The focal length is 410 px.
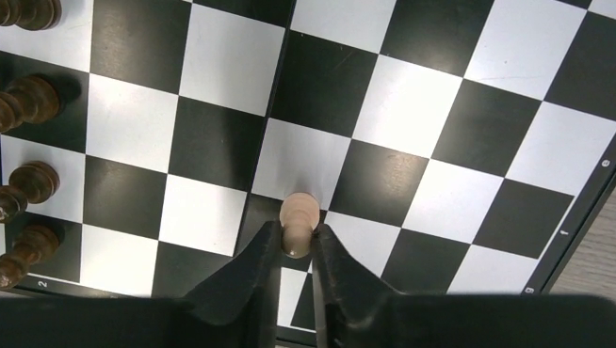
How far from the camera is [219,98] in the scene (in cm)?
14.6

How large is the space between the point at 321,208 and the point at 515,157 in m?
0.08

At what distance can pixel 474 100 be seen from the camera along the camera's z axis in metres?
0.15

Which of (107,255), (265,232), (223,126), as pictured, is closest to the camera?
(265,232)

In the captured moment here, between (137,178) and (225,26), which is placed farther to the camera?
(137,178)

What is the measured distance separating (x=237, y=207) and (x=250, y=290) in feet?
0.27

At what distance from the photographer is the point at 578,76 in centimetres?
14.5

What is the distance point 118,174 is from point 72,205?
0.03m

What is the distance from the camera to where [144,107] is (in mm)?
147

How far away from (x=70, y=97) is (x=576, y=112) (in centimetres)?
18.5

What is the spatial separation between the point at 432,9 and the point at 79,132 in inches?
5.23

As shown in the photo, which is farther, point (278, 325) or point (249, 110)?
point (278, 325)

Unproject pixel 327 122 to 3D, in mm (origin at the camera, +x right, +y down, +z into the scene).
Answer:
(7, -19, 150)

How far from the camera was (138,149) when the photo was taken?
153 millimetres

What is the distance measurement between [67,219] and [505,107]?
0.18 metres

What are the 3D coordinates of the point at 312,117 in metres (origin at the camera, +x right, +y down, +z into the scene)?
(0.001, -0.021, 0.149)

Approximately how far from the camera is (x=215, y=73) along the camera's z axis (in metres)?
0.14

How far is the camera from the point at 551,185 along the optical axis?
0.16 metres

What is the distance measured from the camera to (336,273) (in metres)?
0.09

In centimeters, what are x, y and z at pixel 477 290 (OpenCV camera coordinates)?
(7.5, 5.2, 18.1)

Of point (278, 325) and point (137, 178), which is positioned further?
point (278, 325)

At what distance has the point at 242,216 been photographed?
0.541 ft

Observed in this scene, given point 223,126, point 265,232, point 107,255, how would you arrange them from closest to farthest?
1. point 265,232
2. point 223,126
3. point 107,255
